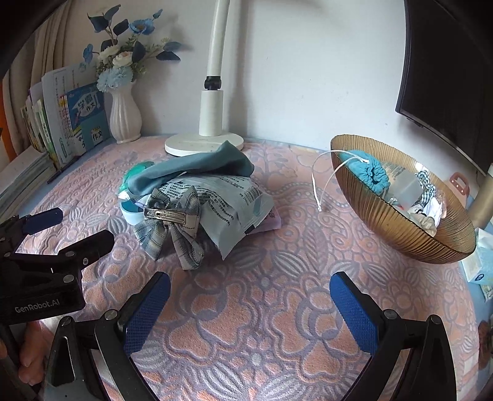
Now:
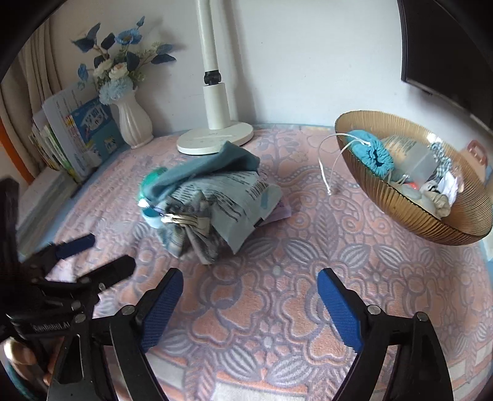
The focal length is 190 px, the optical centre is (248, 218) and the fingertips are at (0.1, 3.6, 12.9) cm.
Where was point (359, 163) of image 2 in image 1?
[356, 180]
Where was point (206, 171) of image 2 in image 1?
[199, 169]
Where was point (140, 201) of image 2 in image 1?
[121, 193]
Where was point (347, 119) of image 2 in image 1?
[341, 141]
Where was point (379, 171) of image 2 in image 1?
[375, 188]
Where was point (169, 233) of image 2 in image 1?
[150, 230]
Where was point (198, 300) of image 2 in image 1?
[177, 309]
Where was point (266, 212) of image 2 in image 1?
[258, 219]
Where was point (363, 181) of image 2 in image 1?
[357, 197]
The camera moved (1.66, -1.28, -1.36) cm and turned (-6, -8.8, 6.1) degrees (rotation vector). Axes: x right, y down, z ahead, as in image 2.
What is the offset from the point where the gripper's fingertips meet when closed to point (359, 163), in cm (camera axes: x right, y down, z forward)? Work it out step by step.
In image 1: (356, 180)
Lens distortion: significant, but it mostly cancels in the depth
Corrected for the turn = (356, 180) rotated by (6, 8.8, -6.1) degrees = (396, 139)
Disparity in x = 396 - 359 = 37 px
Pixels from centre = 396 - 248 = 148 px
Depth = (focal length × move right - pixels from centre × move ahead) / disparity = (190 × 1.66 - 148 × (-1.36)) / 37 = (315.4 - (-201.28)) / 37 = 516.68 / 37 = 14.0 cm
Right of the camera ≈ 9.7 cm
Down from the camera ≈ -4.7 cm
From the fingertips = (right, down, depth) - fingertips = (9.7, -4.7, 14.0) - (0.1, 3.6, 12.9) = (9.6, -8.3, 1.1) cm
If I closed now, would that point be between the fingertips? no
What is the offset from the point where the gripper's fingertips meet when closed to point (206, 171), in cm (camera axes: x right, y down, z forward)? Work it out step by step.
In image 1: (199, 169)
Lens distortion: small
Corrected for the turn = (199, 169) rotated by (6, 8.8, -6.1) degrees = (222, 153)
Disparity in y = 153 - 171 = -18 px
Pixels from centre = 153 - 218 = -65 px
Depth = (focal length × move down - pixels from centre × move ahead) / disparity = (190 × (-1.28) - (-65) × (-1.36)) / (-18) = (-243.2 - 88.4) / (-18) = -331.6 / (-18) = 18.4 cm
Right of the camera ≈ -4.2 cm
Down from the camera ≈ -4.7 cm
From the fingertips = (right, down, depth) - fingertips = (-4.2, -4.7, 18.4) - (0.1, 3.6, 12.9) = (-4.3, -8.3, 5.5) cm
If I closed now, would that point be between the fingertips? no
